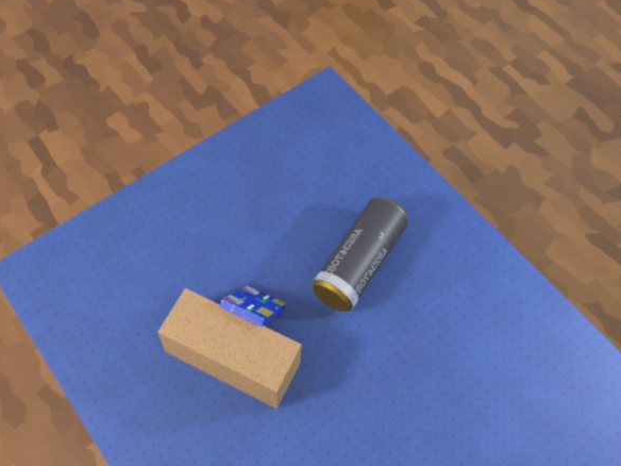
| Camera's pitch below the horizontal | 62° |
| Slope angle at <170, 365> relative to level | 0° |
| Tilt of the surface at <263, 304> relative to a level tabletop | 52° |
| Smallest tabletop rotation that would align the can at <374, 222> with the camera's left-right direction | 57° |
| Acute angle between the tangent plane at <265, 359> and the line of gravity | 90° |
